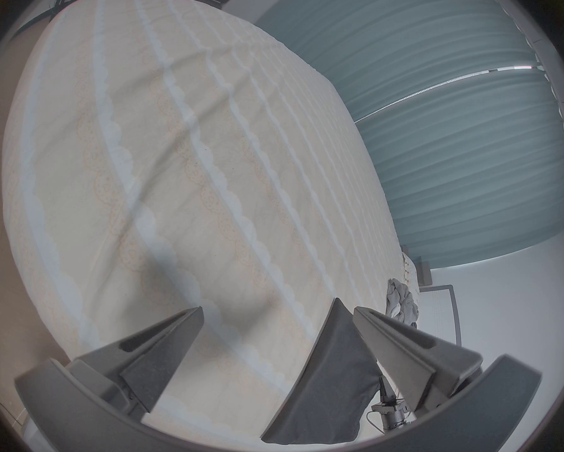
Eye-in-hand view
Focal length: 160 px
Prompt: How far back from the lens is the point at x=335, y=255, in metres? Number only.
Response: 0.280

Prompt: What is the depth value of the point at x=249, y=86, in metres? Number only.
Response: 0.210

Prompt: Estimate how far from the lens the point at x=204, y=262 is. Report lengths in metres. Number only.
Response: 0.121

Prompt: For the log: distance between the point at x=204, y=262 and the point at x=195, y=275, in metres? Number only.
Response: 0.013

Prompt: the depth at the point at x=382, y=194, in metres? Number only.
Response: 1.015

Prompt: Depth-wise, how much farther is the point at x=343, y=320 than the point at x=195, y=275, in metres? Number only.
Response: 0.112

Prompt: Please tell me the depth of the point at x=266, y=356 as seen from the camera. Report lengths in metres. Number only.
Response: 0.136

